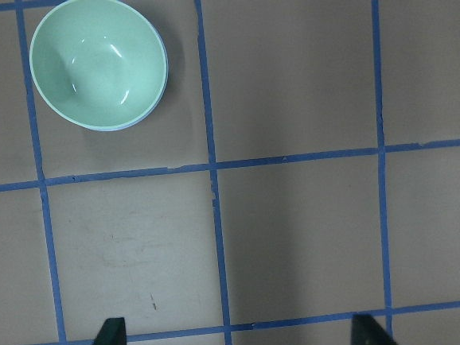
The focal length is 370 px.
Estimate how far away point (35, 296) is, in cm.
53.5
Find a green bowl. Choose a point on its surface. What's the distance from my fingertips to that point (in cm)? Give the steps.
Where the fingertips would meet: at (236, 324), depth ≈ 16.0 cm
Green bowl: at (99, 61), depth ≈ 49.1 cm
Forward = object depth − fingertip depth = 49.1 − 16.0 = 33.1 cm
Right of the fingertips ≈ -15.5 cm
Down from the fingertips ≈ -23.2 cm
Straight-line distance = √(forward² + right² + down²) = √(33.1² + (-15.5)² + (-23.2)²) = 43.3 cm
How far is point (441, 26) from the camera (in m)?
0.509
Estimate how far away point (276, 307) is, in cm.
54.2
